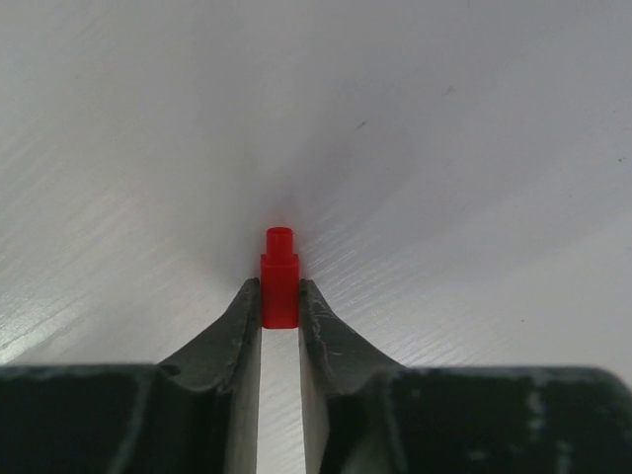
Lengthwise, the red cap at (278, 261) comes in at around thirty-four millimetres.
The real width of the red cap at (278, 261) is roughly twelve millimetres.
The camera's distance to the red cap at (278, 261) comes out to one hundred thirty-nine millimetres.
